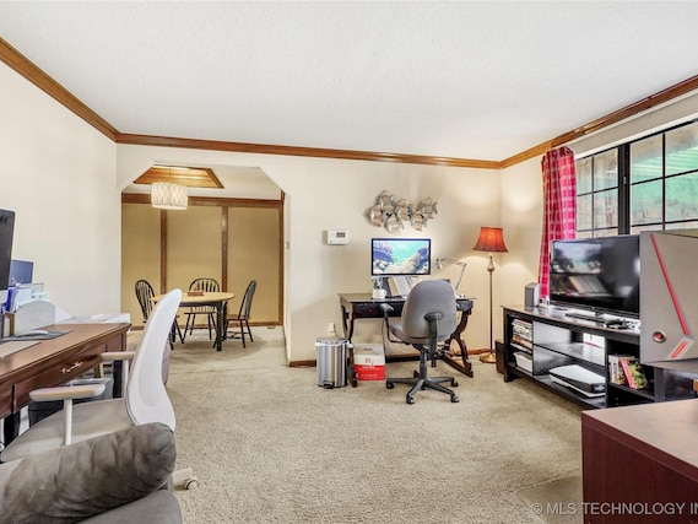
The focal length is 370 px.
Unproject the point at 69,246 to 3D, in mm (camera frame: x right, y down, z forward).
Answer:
(-2009, -115, 2780)

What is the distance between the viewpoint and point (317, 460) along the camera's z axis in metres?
2.13

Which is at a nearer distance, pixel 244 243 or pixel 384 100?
pixel 384 100

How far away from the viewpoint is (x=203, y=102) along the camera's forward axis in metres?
2.83

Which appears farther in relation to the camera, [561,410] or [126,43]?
[561,410]

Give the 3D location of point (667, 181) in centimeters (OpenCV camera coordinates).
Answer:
(231, -59, 262)

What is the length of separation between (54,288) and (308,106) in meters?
2.19

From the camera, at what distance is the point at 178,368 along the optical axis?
398 cm

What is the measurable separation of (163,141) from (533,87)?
3225 mm

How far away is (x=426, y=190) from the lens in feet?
13.9

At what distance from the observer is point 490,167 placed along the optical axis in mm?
4360

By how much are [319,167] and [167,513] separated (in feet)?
11.4

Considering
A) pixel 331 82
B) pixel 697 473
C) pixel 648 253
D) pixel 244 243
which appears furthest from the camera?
pixel 244 243

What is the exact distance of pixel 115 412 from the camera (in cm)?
166

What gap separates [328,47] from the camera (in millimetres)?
2074

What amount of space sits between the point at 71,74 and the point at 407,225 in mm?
3081

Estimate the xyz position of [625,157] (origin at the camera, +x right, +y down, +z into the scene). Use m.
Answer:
(2.23, -0.84, 2.94)

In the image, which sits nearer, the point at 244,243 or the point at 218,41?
the point at 218,41

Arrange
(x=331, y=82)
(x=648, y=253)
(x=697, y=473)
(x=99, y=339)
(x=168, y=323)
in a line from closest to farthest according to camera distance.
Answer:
(x=697, y=473)
(x=648, y=253)
(x=168, y=323)
(x=99, y=339)
(x=331, y=82)

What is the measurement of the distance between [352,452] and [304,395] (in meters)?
1.03

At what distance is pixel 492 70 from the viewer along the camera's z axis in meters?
2.27

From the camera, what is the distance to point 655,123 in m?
2.62

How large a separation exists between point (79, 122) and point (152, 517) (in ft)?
9.86
